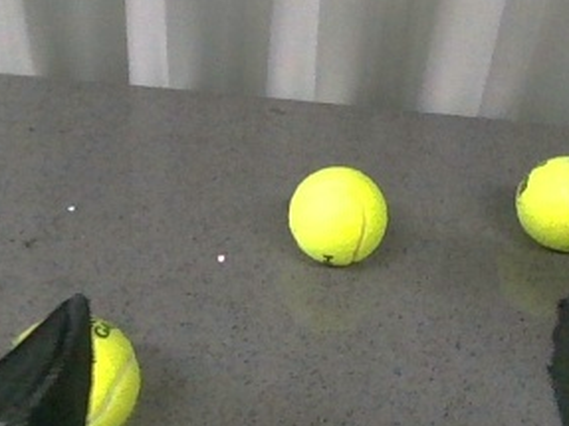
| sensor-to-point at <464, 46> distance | 72.1 centimeters |
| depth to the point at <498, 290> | 55.2 centimeters |
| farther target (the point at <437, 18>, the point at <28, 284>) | The point at <437, 18> |
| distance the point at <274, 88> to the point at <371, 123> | 10.2 centimeters |
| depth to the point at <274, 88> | 76.4 centimeters |
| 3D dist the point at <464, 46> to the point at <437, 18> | 3.6 centimeters |
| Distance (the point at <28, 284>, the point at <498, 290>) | 31.5 centimeters |
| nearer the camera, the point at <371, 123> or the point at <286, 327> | The point at <286, 327> |
